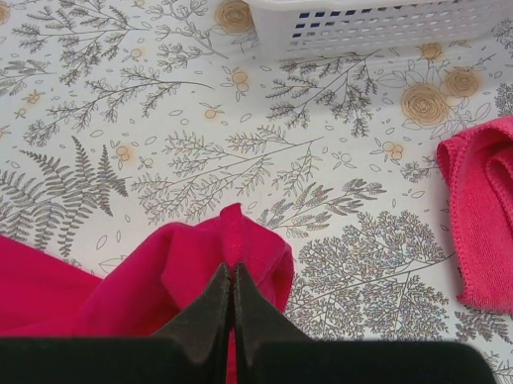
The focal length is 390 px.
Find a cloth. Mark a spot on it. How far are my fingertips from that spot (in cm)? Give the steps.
Where the fingertips would meet: at (232, 273), depth: about 14.9 cm
Cloth: at (496, 166), depth: about 27.7 cm
Ahead = object depth - fingertip depth = 27.7 - 14.9 = 12.8 cm
Right of the fingertips: about 18.9 cm
Down from the fingertips: about -6.0 cm
Total distance = sqrt(ahead^2 + right^2 + down^2) = sqrt(12.8^2 + 18.9^2 + (-6.0)^2) = 23.6 cm
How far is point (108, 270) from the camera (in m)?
0.288
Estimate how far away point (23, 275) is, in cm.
27.9
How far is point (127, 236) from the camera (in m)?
0.295
